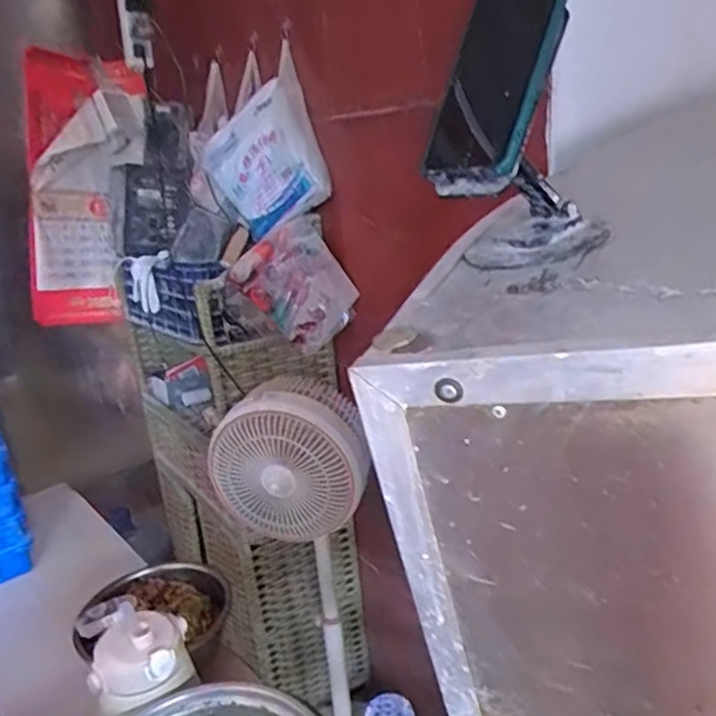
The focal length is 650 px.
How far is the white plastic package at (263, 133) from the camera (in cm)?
125.1
